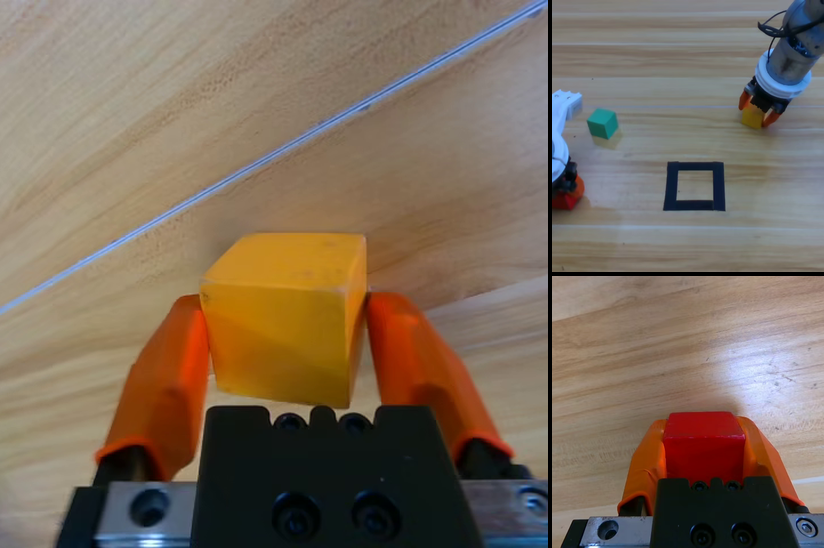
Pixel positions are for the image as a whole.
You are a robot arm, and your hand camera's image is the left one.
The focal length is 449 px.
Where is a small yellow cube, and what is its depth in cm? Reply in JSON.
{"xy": [288, 314], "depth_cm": 11.6}
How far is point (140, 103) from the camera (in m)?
0.141
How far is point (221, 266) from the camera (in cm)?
12.7
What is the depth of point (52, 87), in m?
0.148
